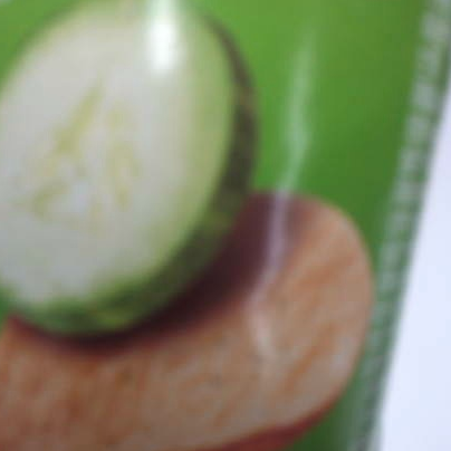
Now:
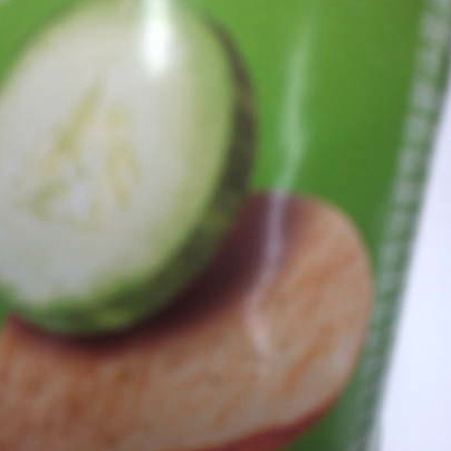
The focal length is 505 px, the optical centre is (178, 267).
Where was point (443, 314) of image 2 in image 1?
[446, 267]
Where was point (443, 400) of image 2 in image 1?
[442, 351]
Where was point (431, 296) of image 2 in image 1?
[435, 249]
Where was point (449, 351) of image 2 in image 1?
[450, 303]
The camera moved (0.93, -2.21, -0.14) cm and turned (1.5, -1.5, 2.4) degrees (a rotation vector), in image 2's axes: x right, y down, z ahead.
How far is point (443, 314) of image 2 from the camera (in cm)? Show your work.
In image 1: (446, 267)
Lens distortion: small
Corrected for the turn = (446, 267) rotated by (-1.5, 1.5, -2.4) degrees = (463, 269)
Disparity in y = 269 - 314 = -45 px
Pixels from centre = 269 - 267 = 2 px
Depth = (focal length · move down - pixels from centre · move ahead) / disparity = (505 · (-2.21) - 2 · (-0.14)) / (-45) = (-1116.05 - (-0.28)) / (-45) = -1115.77 / (-45) = 24.8 cm
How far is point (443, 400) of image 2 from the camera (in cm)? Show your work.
In image 1: (442, 351)
Lens distortion: small
Corrected for the turn = (442, 351) rotated by (-1.5, 1.5, -2.4) degrees = (464, 354)
Disparity in y = 354 - 400 = -46 px
Pixels from centre = 354 - 267 = 87 px
Depth = (focal length · move down - pixels from centre · move ahead) / disparity = (505 · (-2.21) - 87 · (-0.14)) / (-46) = (-1116.05 - (-12.18)) / (-46) = -1103.87 / (-46) = 24.0 cm
